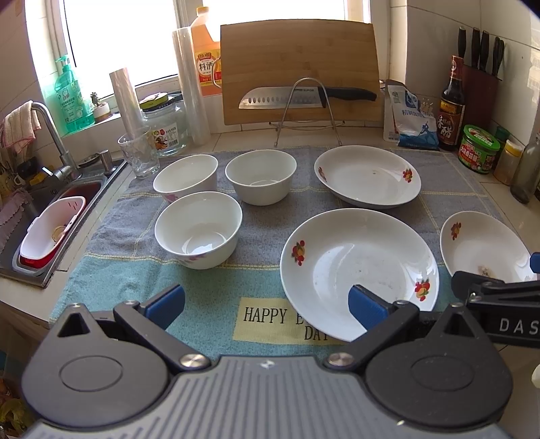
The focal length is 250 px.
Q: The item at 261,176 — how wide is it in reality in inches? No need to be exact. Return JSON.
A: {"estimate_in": 4}
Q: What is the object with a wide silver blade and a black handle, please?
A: A large knife.
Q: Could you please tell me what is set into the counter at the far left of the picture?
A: A sink.
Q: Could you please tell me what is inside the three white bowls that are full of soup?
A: The white bowls are actually empty.
